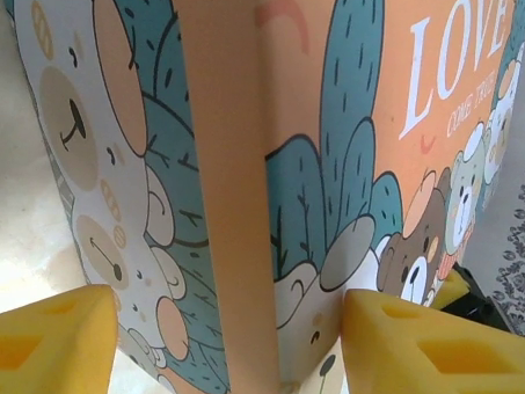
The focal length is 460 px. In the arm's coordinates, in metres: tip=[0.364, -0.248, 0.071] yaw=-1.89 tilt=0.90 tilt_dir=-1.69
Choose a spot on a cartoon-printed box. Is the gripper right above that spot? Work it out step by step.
Cartoon-printed box: at (271, 70)
Spot straight below the gripper: (228, 310)
Gap right in the image ≈ -0.012 m, ignoring height (the point only appears right of the landing spot because of the viewpoint)
Gap up in the image ≈ 0.052 m
Image right, in the arm's axes = (cos(yaw), sin(yaw)) = (cos(-1.89), sin(-1.89)) = (-0.314, -0.949)
Image up, in the arm's axes = (-sin(yaw), cos(yaw)) = (0.949, -0.314)
Move = gap right × image right + gap up × image up = -0.012 × (-0.314, -0.949) + 0.052 × (0.949, -0.314) = (0.053, -0.005) m
Goal = tip + move = (0.364, -0.248) + (0.053, -0.005) = (0.417, -0.253) m
Distance to move = √(0.053² + (-0.005)²) = 0.053 m
Lined up (within 0.02 m)? 0.053 ≥ 0.02, so no
